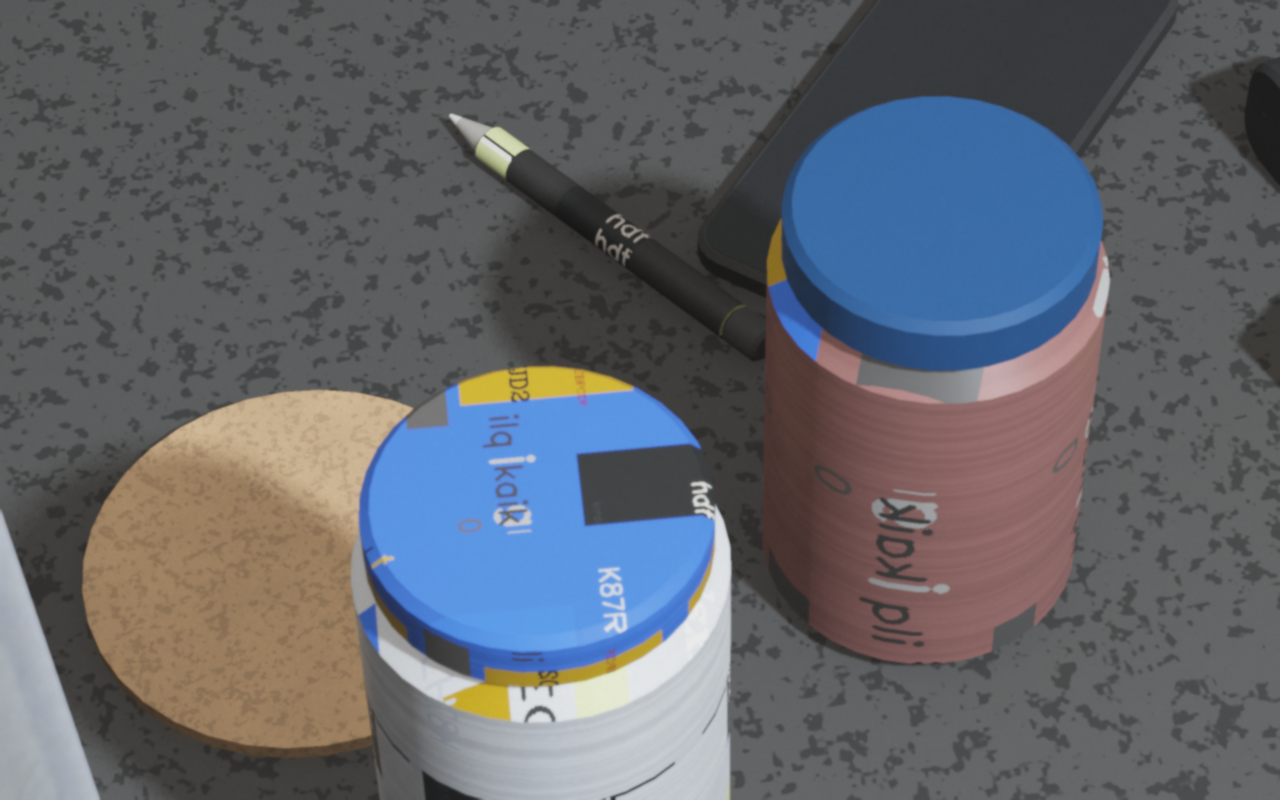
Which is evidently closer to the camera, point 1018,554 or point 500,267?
point 1018,554

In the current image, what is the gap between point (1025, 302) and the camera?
27.86 inches

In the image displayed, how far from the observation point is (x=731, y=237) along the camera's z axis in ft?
2.839

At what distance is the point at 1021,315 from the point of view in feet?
2.320

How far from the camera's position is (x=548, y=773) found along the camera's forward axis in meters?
0.646

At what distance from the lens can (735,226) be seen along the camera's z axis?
868 mm

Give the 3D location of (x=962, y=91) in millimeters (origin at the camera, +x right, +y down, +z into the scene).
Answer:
(81, -77, 895)

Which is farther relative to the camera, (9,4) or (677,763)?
(9,4)

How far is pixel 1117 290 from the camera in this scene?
86.4cm

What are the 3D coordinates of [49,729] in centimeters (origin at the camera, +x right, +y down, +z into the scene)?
(-6.8, 3.8, 41.4)

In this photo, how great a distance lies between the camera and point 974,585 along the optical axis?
76.8 cm

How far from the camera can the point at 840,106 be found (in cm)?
89.2

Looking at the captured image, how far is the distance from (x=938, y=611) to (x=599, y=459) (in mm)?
152

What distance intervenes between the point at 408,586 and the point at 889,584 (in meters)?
0.169

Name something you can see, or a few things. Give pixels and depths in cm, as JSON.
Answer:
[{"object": "coaster", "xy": [242, 574], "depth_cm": 81.0}, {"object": "pen", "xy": [618, 238], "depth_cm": 86.5}]

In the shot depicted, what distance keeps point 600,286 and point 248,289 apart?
86mm

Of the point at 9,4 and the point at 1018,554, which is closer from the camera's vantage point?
the point at 1018,554

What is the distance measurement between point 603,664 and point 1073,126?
12.00 inches
